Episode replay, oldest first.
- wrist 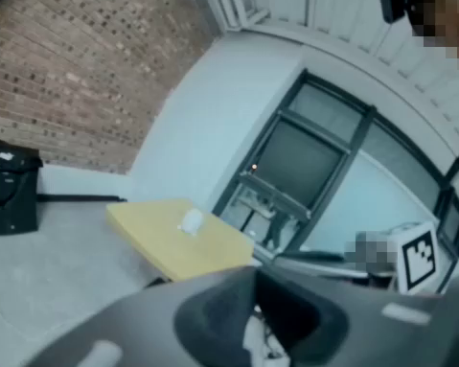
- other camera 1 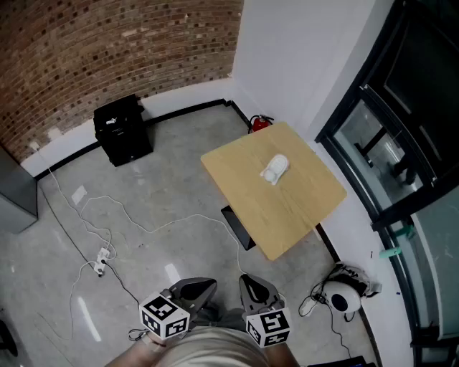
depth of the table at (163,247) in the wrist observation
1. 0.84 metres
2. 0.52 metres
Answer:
2. 0.52 metres
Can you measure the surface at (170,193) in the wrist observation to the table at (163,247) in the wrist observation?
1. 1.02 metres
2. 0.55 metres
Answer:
1. 1.02 metres
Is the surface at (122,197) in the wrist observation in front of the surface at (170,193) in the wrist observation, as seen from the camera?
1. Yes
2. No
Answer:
2. No
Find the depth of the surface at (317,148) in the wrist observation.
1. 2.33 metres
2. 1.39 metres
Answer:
2. 1.39 metres
